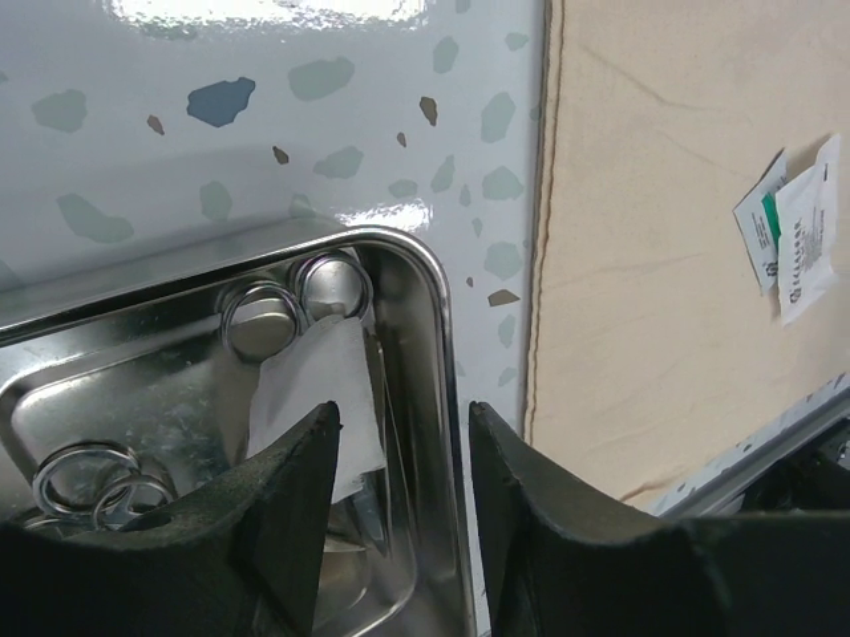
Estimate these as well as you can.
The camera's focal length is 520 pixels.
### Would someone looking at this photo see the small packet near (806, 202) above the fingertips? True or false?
True.

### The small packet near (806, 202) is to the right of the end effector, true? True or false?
true

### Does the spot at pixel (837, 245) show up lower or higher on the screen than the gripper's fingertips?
In the photo, the spot at pixel (837, 245) appears higher than the gripper's fingertips.

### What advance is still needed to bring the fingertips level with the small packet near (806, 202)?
The along-axis distance from the fingertips to the small packet near (806, 202) works out to 191 millimeters.

